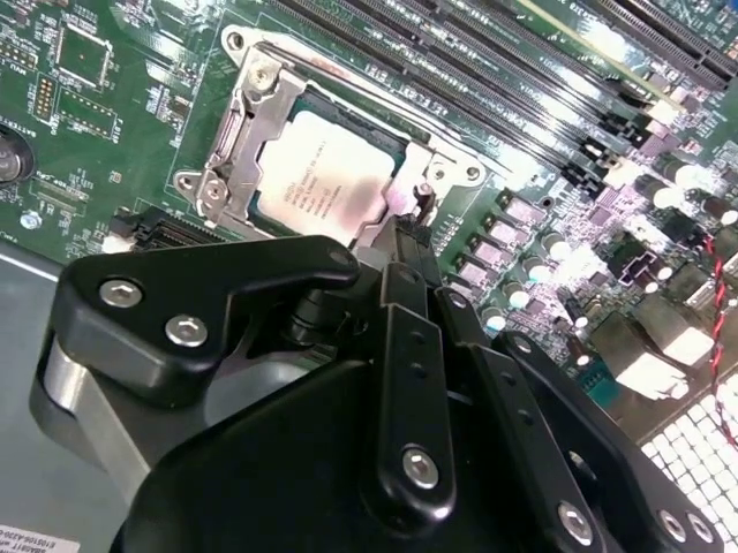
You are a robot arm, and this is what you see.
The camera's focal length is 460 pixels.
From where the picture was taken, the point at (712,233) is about 176 millimeters away.
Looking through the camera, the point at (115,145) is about 169 millimeters away.
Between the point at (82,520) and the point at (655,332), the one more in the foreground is the point at (82,520).
